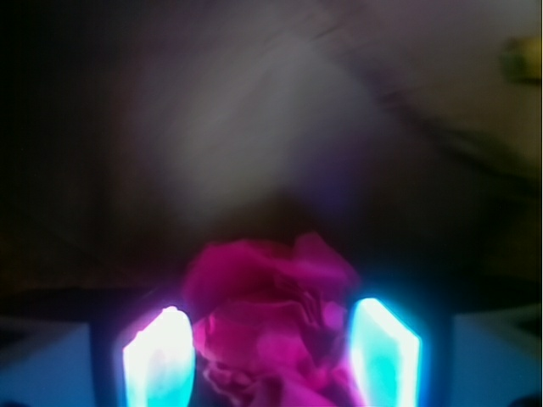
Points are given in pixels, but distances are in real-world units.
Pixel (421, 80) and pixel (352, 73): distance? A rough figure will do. 18 mm.
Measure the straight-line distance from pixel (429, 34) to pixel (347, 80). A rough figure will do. 23 mm.
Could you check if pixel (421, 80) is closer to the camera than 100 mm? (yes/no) Yes.
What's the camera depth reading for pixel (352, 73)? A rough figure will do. 72 mm.
